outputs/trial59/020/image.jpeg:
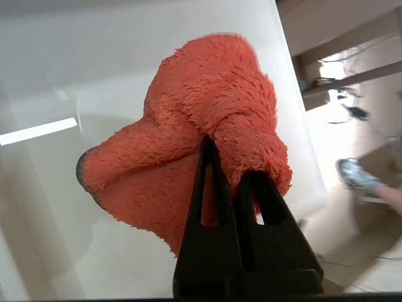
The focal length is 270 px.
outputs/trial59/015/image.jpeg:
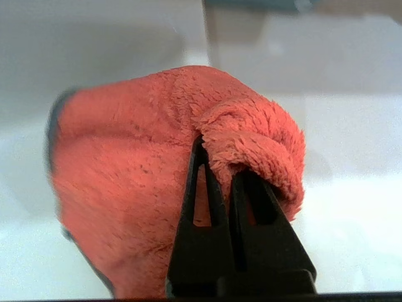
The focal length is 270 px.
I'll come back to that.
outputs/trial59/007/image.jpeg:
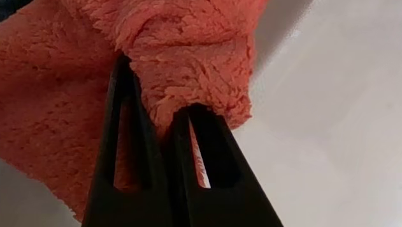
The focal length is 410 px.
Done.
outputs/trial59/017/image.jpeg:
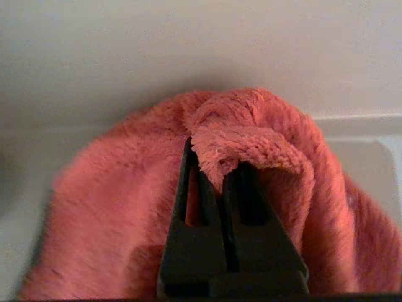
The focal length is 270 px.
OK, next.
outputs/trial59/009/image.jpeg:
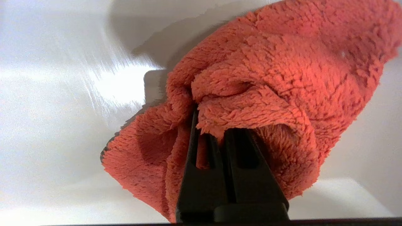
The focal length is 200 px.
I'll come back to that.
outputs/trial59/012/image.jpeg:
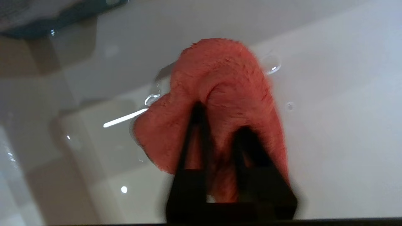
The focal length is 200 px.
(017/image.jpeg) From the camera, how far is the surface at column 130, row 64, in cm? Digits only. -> 14.1
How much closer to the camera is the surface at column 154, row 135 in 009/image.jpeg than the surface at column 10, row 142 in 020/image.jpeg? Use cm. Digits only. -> 14.3
